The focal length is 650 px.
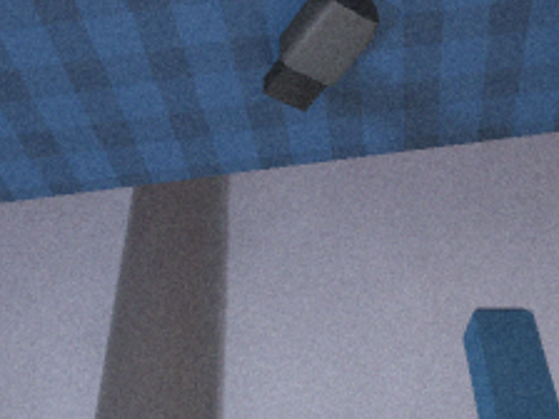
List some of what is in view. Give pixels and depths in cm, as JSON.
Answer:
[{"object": "plug", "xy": [320, 43], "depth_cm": 20.0}]

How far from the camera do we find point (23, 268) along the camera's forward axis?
0.628m

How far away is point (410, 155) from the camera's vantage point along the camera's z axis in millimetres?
644

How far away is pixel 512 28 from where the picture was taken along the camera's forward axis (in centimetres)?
21.9

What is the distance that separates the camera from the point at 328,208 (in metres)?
0.618

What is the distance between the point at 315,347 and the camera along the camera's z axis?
0.531 m

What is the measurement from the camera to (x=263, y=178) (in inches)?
25.76
